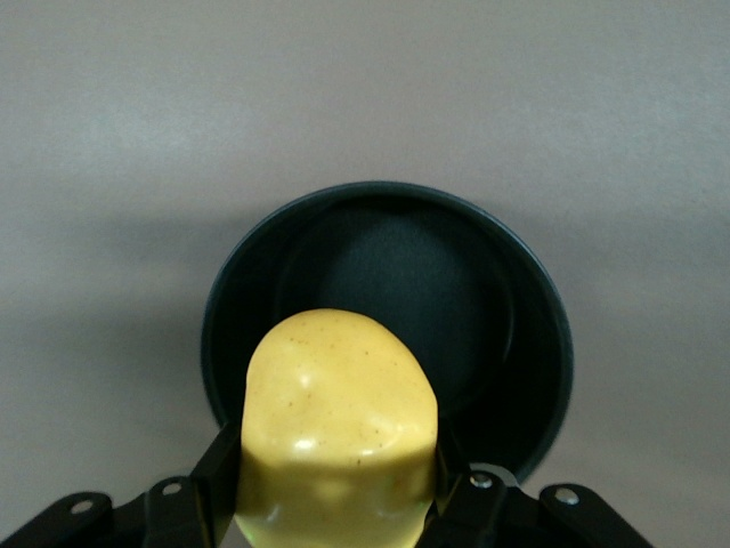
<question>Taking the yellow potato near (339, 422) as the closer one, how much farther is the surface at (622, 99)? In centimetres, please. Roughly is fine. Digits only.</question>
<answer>12</answer>
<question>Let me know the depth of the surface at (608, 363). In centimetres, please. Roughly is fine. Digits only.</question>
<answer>28</answer>
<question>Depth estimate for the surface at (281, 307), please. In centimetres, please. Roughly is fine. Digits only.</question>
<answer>28</answer>
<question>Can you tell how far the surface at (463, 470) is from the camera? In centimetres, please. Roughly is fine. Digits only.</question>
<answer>12</answer>
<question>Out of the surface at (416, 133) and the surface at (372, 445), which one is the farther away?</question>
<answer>surface at (416, 133)</answer>
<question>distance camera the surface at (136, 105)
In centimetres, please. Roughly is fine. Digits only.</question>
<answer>28</answer>
